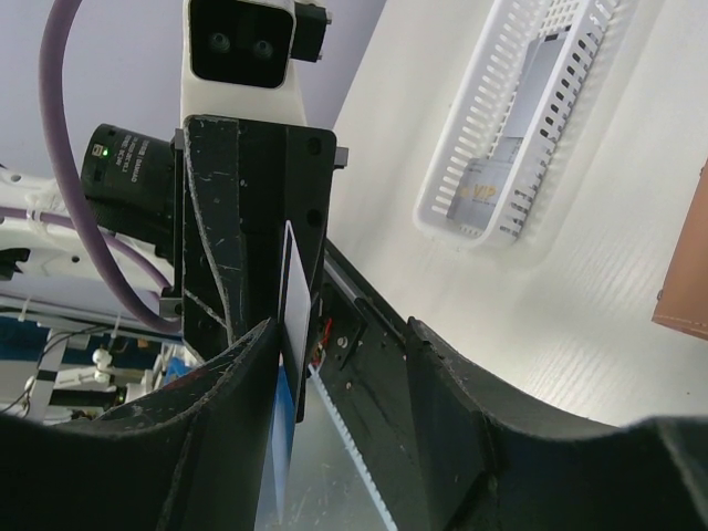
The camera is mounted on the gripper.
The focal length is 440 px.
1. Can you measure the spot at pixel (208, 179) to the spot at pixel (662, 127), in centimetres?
Approximately 28.0 cm.
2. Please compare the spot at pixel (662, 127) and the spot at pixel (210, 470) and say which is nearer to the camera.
The spot at pixel (210, 470) is nearer.
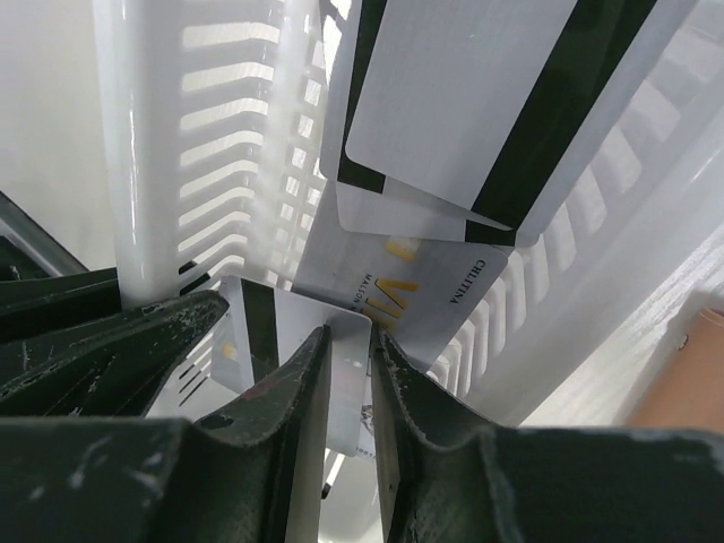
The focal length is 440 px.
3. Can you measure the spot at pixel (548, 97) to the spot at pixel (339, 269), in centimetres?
Approximately 7.4 cm.
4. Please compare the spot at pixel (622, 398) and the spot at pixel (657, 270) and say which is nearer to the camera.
The spot at pixel (657, 270) is nearer.
